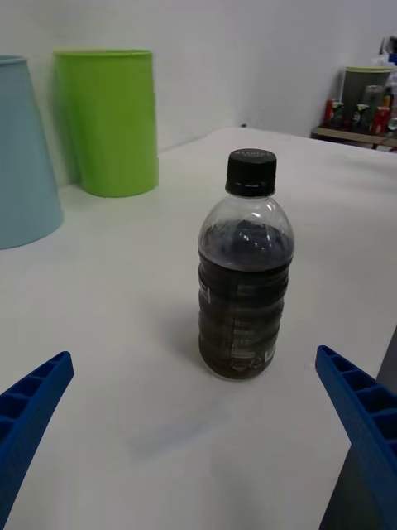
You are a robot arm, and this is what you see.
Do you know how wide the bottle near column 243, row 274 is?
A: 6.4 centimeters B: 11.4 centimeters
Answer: A
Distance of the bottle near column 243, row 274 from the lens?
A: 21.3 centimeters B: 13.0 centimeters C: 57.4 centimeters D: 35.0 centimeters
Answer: A
